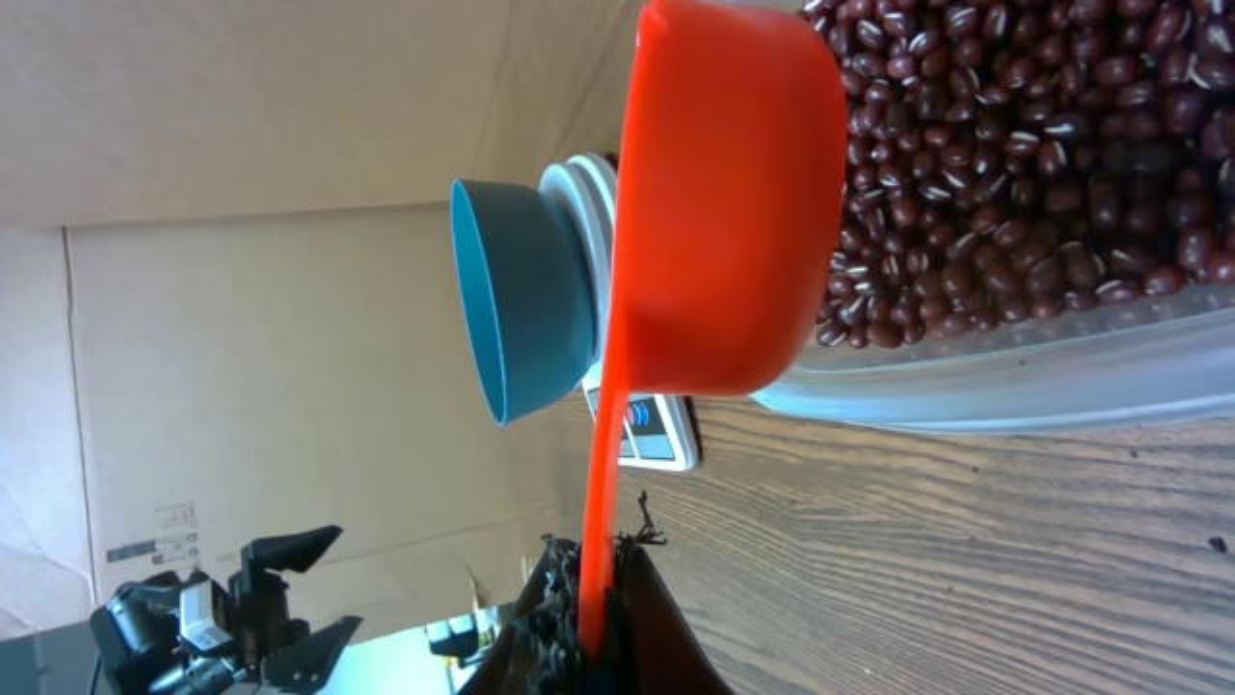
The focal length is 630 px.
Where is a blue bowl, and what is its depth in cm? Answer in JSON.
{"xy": [521, 261], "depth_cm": 35.9}
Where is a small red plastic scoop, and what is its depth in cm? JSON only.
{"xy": [730, 174], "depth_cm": 8.4}
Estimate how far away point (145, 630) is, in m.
0.56
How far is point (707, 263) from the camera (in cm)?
8.6
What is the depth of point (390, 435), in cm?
113.0
